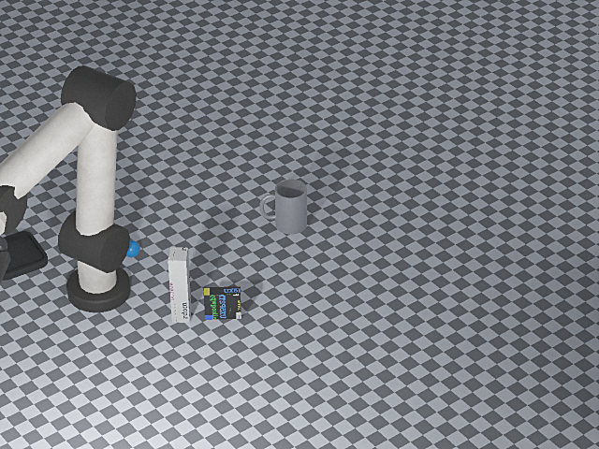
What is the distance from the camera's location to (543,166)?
417.0 cm

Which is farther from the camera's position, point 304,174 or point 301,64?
point 301,64

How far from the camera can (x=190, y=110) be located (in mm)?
4365

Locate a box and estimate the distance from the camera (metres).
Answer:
(180,284), 3.651 metres

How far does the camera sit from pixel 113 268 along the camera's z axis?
370.2cm

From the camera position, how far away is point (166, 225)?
399.0cm

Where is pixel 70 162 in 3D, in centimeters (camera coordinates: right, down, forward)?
(-56.9, -15.5, 419.0)

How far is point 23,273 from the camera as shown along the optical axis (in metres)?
3.85

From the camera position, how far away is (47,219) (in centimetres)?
401.1

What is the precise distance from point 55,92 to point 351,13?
0.88 m

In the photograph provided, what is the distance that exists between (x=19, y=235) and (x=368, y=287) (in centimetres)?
83.1

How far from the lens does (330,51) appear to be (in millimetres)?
4584

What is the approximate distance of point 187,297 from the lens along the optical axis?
3.67 meters

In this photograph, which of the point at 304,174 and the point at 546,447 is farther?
the point at 304,174

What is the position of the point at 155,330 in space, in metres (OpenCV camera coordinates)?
(-0.316, 0.233, 3.700)

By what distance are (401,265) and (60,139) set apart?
2.840 feet

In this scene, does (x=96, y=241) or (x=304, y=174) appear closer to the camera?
(x=96, y=241)

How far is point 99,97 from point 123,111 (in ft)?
0.24
